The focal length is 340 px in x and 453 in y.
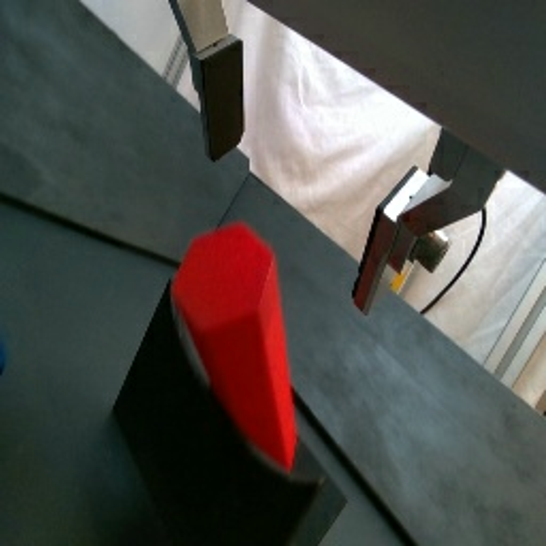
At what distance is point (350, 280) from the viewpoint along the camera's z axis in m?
0.49

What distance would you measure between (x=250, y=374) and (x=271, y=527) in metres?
0.05

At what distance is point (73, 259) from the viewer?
315mm

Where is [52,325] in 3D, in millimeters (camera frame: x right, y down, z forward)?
(-149, 26, 230)

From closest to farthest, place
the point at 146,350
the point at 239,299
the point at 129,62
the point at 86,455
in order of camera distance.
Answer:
1. the point at 239,299
2. the point at 86,455
3. the point at 146,350
4. the point at 129,62

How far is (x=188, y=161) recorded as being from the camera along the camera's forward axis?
1.679 ft

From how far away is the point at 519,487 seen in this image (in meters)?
0.33

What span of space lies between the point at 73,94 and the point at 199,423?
0.34m

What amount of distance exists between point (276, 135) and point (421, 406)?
0.54 metres

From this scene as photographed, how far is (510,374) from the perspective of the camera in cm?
43.8

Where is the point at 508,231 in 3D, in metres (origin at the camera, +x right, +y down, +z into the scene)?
(0.367, -0.050, 0.501)

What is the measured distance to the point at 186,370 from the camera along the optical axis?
180 millimetres

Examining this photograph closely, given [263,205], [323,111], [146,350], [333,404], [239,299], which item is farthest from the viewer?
[323,111]

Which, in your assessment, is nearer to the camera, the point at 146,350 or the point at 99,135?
the point at 146,350

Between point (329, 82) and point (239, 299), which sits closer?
point (239, 299)

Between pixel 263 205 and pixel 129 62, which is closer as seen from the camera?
pixel 129 62

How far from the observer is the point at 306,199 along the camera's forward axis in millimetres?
688

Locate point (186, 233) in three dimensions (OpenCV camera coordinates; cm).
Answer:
(-11.8, -4.6, 49.4)

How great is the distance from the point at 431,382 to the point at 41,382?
0.39 m

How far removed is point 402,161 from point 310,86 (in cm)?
25.7

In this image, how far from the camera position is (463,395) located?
1.271 ft

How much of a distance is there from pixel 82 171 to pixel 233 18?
0.71 meters

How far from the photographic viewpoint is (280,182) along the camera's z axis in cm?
73.4
